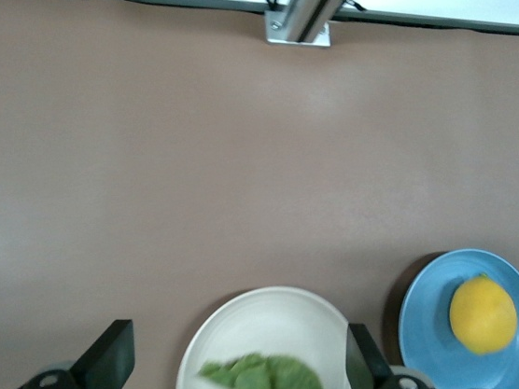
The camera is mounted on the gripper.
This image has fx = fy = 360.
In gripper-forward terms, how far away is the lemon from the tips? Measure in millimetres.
Roughly 231 mm
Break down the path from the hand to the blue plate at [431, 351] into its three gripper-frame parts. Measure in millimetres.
Right by 209 mm, down by 135 mm, forward by 250 mm
